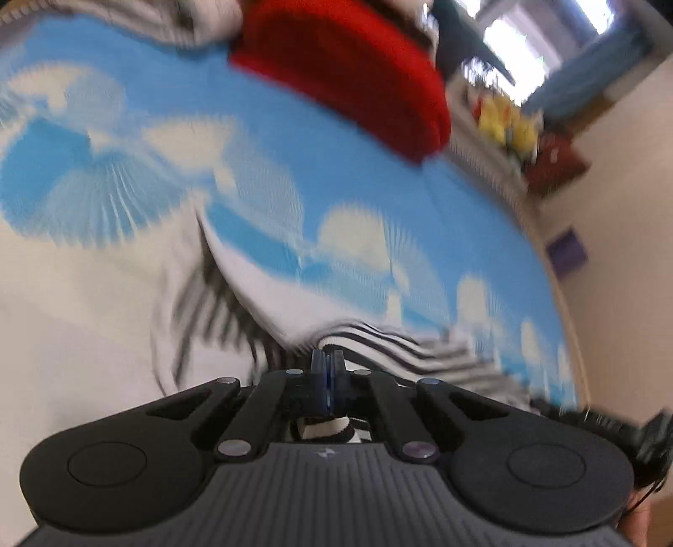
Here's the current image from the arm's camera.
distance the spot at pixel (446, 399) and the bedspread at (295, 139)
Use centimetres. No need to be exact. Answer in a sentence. From the spot at pixel (446, 399) to the bedspread at (295, 139) it is 48 centimeters.
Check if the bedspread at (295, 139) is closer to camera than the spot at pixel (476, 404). nope
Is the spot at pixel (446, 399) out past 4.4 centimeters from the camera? yep
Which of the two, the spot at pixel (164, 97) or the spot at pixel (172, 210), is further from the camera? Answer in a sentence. Comparing the spot at pixel (172, 210) and the spot at pixel (164, 97), the more distant object is the spot at pixel (164, 97).
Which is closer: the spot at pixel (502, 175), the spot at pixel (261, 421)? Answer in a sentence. Between the spot at pixel (502, 175) and the spot at pixel (261, 421), the lens is nearest to the spot at pixel (261, 421).
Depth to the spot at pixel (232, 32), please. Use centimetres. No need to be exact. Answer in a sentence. In this image, the depth of the spot at pixel (232, 32) is roughly 47 centimeters.
